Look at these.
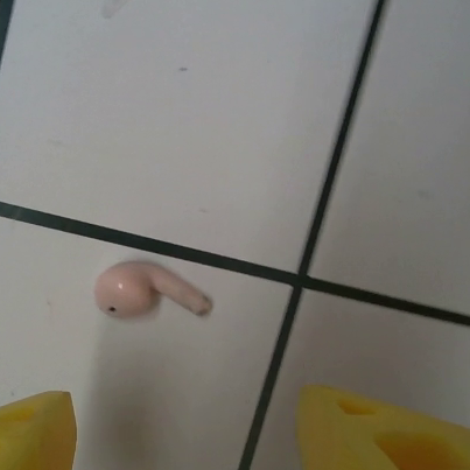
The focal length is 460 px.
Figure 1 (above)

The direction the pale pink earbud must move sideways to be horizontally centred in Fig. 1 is right.
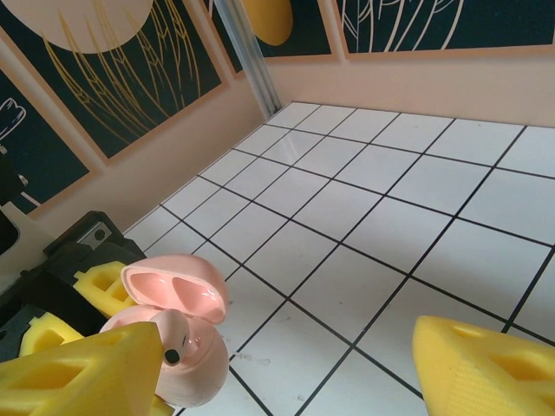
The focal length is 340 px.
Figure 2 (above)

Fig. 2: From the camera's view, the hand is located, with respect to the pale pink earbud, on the right.
